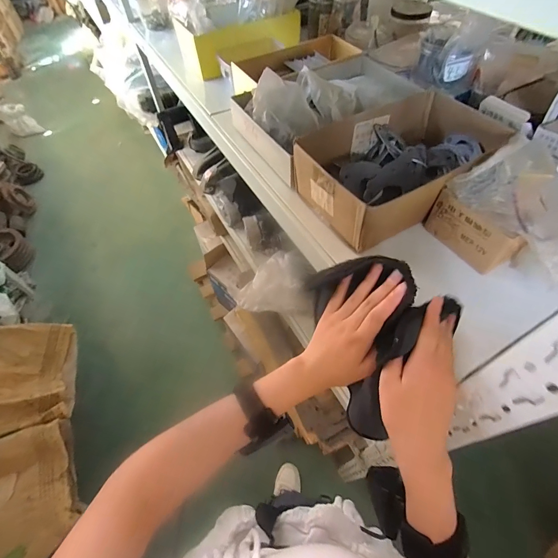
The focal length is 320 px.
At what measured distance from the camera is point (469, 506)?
1175 mm

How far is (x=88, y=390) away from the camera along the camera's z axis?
1.553 m

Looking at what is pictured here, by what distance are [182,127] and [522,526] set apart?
1863 mm

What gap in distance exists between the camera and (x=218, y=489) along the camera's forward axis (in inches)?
47.03

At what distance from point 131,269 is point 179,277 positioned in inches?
11.38

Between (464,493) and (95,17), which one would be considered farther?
(95,17)

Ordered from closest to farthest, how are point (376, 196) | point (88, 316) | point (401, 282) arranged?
point (401, 282) → point (376, 196) → point (88, 316)

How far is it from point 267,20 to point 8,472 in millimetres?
1368

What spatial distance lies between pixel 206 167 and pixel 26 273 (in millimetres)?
1397

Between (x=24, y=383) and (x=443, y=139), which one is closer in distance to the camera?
(x=443, y=139)

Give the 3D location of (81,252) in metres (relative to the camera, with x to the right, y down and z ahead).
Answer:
(-1.167, -0.155, 1.875)

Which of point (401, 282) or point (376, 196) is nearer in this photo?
point (401, 282)

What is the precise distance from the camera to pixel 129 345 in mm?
1706

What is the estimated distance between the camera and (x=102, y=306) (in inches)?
69.52

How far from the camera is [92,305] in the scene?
175.6 cm

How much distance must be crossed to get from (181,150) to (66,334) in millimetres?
869

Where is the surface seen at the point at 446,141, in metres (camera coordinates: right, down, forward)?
(0.286, -0.236, 0.544)

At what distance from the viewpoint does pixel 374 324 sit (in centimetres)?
32.4

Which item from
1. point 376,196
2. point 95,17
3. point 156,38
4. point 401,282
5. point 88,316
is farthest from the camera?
point 95,17

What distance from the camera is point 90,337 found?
1684 millimetres

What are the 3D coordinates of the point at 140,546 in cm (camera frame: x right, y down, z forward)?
(-11.7, 22.7, 26.9)

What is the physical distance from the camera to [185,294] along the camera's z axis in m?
1.817

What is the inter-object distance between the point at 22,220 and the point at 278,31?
2.105m
